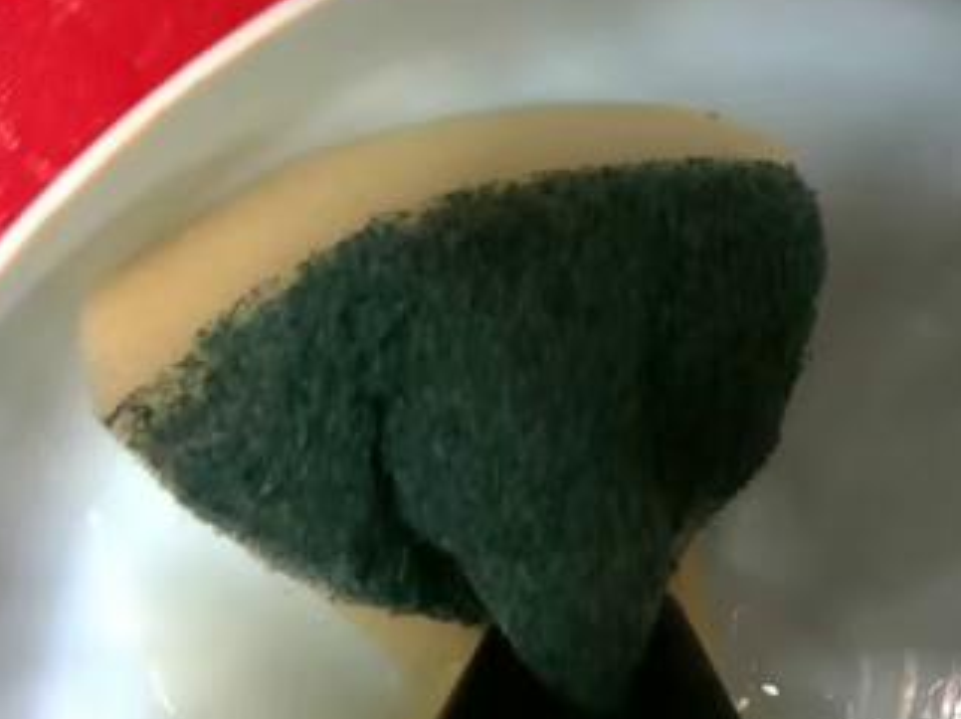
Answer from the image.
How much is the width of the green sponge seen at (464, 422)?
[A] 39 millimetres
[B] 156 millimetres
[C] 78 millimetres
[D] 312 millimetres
[A] 39 millimetres
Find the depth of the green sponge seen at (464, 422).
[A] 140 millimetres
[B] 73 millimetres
[B] 73 millimetres
